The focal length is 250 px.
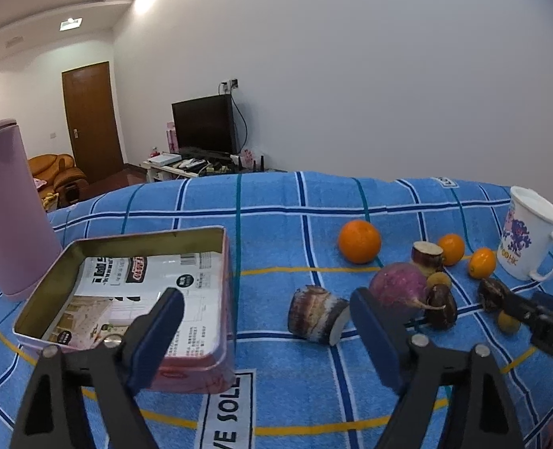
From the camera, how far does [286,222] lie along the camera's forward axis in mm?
287

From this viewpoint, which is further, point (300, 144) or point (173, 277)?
point (300, 144)

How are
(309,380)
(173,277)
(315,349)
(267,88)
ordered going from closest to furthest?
(309,380) → (315,349) → (173,277) → (267,88)

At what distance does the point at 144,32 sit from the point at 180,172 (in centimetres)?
216.7

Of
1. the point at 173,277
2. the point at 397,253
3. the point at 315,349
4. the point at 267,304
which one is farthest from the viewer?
the point at 397,253

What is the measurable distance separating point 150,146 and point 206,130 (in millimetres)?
1569

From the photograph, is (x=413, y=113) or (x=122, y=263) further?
(x=413, y=113)

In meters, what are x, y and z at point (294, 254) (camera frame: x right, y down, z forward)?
(0.020, 0.033, 0.270)

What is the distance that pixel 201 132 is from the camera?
1780 millimetres

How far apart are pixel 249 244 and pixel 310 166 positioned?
127.8 cm

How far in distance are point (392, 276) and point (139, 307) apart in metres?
0.229

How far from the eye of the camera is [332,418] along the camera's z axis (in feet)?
0.373

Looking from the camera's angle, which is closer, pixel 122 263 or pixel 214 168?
pixel 122 263

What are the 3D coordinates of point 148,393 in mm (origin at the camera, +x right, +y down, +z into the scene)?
(-91, 123, 127)

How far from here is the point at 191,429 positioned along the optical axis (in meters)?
0.108

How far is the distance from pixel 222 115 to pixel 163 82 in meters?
1.224

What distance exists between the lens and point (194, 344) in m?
0.170

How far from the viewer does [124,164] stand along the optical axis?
367.9 centimetres

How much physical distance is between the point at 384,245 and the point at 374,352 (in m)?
0.217

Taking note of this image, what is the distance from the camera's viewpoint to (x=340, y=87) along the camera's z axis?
113.0 centimetres

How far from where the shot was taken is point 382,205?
0.944 feet

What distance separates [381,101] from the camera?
3.377ft

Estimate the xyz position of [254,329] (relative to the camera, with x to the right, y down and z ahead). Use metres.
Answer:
(-0.017, 0.086, 0.188)
